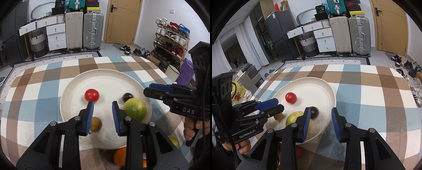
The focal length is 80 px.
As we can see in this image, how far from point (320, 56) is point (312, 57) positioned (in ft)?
0.68

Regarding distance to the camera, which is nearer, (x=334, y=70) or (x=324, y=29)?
(x=334, y=70)

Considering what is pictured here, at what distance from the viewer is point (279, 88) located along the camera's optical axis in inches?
11.91

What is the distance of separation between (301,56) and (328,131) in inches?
79.79

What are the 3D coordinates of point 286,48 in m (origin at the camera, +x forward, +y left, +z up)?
(1.707, 0.869, 1.069)

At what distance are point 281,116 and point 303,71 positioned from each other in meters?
0.22

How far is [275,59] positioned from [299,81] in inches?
108.31

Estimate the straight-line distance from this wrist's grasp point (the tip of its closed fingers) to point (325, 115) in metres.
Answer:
0.04

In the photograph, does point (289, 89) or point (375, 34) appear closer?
point (289, 89)

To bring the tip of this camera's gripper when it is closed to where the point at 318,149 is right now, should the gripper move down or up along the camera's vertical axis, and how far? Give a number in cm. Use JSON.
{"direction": "down", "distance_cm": 7.6}

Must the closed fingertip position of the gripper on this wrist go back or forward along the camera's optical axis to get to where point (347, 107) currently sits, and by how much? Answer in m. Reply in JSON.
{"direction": "forward", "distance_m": 0.046}

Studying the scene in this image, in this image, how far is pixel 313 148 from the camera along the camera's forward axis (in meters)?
0.13

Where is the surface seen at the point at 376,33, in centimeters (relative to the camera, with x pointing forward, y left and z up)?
(114.3, -128.0, 130.6)

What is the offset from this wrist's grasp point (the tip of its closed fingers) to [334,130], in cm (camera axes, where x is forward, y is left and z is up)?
(1.6, -2.6, -4.3)

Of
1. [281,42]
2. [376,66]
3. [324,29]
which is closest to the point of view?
[376,66]

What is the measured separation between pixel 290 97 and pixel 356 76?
20.9 cm

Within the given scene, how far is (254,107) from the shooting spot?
136mm

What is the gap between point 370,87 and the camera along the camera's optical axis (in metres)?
0.19

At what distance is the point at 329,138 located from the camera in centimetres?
13.6

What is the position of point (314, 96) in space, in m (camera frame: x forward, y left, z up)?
(0.217, 0.016, -0.015)

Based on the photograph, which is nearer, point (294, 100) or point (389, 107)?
point (389, 107)

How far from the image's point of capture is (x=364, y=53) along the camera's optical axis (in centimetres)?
119.5

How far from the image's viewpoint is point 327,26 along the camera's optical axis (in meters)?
1.12

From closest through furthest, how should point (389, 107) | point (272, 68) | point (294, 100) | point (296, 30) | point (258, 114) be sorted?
1. point (258, 114)
2. point (389, 107)
3. point (294, 100)
4. point (296, 30)
5. point (272, 68)

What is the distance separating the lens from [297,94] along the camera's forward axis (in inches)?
9.44

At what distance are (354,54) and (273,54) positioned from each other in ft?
8.01

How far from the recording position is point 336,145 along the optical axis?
12.3 cm
